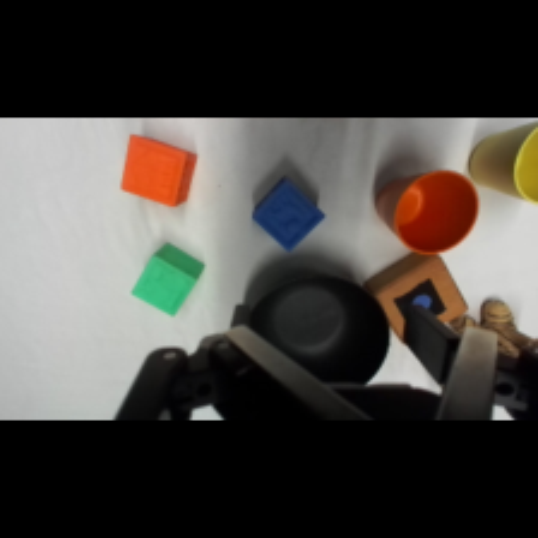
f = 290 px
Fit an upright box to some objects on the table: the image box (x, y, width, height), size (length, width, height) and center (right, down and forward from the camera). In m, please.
orange block: [122, 134, 75, 73], [0.060, 0.055, 0.055], [-0.111, -0.104, 0.312] m
green block: [132, 245, 72, 70], [0.063, 0.054, 0.052], [-0.115, 0.010, 0.350] m
orange cup: [377, 171, 103, 84], [0.082, 0.075, 0.078], [0.158, -0.063, 0.314] m

